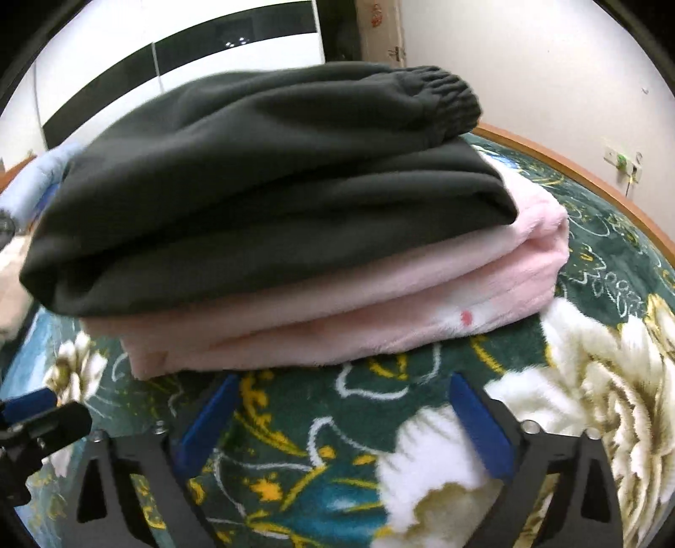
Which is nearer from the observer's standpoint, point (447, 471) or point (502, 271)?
point (447, 471)

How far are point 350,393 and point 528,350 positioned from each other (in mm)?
65

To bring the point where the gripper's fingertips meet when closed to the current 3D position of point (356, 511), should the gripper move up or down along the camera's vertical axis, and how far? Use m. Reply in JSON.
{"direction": "down", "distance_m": 0.018}

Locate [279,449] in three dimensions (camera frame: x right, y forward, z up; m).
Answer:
(-0.018, 0.065, -0.044)

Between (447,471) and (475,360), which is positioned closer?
(447,471)

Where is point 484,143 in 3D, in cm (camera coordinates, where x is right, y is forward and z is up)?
(26.0, 36.2, 28.1)

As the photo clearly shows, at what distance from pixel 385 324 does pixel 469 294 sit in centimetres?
3.0

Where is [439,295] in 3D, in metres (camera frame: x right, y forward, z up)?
(0.031, 0.078, 0.001)

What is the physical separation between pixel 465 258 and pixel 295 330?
2.22 inches

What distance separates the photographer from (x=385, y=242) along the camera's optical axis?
0.214ft

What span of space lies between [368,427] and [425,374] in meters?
0.025

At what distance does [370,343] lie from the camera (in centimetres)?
7.8

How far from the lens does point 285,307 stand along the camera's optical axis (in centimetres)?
7.0

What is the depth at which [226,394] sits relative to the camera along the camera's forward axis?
0.225 feet

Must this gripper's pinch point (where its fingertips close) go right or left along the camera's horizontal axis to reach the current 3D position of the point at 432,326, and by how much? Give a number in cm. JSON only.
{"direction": "right", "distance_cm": 2.7}

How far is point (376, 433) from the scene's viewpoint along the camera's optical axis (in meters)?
0.065

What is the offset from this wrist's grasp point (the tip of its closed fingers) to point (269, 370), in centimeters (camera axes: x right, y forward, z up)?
(-2.6, -4.5, 1.1)

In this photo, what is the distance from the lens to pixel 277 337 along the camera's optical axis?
79 millimetres

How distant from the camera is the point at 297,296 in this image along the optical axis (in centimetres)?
7.0

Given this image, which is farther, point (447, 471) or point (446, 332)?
point (446, 332)

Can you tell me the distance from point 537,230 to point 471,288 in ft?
0.119

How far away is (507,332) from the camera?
80 mm

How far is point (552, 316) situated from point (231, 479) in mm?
128

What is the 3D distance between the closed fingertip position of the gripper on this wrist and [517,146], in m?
0.538

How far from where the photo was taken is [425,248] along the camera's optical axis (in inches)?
2.83
